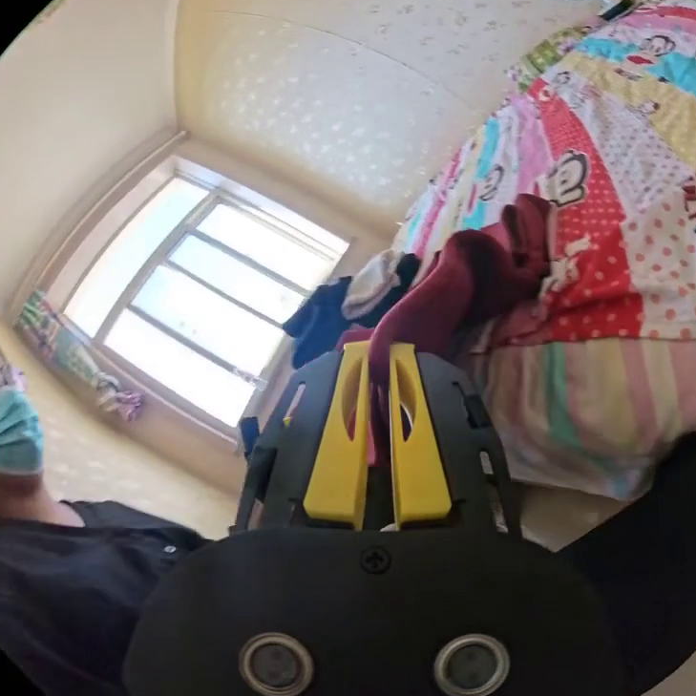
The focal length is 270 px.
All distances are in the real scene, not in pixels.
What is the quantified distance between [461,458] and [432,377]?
34 mm

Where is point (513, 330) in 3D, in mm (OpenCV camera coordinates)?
(187, -20, 266)

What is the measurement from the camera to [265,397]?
5.698 feet

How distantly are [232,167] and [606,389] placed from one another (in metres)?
2.79

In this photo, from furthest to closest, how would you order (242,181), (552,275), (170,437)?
(242,181), (170,437), (552,275)

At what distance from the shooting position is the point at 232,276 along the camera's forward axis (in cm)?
199.0

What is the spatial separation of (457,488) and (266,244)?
7.879 feet

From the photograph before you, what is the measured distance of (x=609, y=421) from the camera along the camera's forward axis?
14.0cm

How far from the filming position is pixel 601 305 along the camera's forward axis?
0.17m

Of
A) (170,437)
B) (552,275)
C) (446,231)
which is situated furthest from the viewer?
(170,437)

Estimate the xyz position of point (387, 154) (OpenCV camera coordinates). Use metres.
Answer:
(0.242, -1.346, 1.562)

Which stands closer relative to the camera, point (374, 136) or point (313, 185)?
point (374, 136)

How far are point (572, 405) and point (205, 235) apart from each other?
2533 mm

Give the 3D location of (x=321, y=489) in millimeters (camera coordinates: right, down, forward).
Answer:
(-8, 36, 64)

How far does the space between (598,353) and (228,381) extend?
6.378 feet

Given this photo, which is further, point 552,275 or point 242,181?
point 242,181

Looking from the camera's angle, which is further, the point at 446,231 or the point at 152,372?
the point at 152,372

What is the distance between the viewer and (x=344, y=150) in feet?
5.46

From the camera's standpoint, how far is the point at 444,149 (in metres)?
1.35

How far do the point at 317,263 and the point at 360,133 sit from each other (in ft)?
3.60

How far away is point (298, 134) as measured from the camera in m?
1.66

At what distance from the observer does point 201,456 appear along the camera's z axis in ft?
4.83

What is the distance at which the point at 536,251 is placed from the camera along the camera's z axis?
0.897 ft
